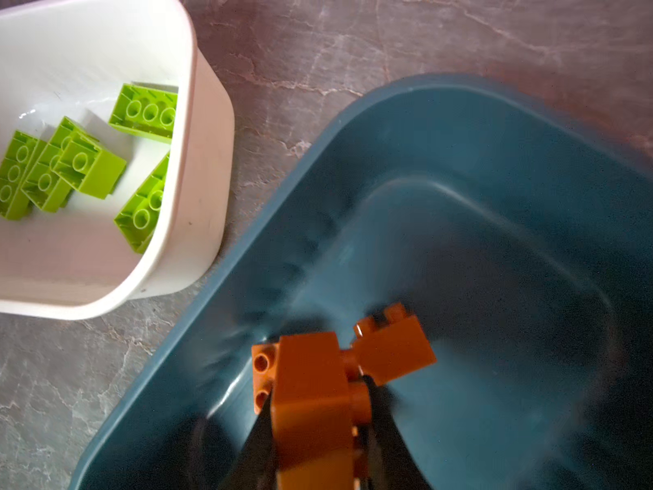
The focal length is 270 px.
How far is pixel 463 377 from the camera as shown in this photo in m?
0.141

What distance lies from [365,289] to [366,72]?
0.130 meters

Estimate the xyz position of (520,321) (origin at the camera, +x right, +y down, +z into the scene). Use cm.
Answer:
(9.5, 3.5, 13.9)

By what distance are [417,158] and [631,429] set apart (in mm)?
133

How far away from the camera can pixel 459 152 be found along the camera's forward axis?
124mm

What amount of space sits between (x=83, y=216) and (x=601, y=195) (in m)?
0.302

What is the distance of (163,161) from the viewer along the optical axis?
0.178 meters

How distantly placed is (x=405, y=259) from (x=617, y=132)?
12.2cm

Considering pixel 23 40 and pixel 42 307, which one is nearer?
pixel 42 307

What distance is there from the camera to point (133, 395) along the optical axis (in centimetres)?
10.7

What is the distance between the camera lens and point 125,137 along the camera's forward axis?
20.4cm

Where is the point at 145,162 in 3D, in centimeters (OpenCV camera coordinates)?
(-13.5, -5.8, 19.9)

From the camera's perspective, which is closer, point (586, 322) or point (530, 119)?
point (530, 119)

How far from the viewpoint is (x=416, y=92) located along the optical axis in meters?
0.100

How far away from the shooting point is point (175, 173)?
4.60 inches

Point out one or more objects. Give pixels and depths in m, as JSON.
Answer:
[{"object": "teal tub", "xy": [482, 140], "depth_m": 0.111}]

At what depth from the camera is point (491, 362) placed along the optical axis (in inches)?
5.49

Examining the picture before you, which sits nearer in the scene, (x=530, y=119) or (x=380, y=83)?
(x=530, y=119)
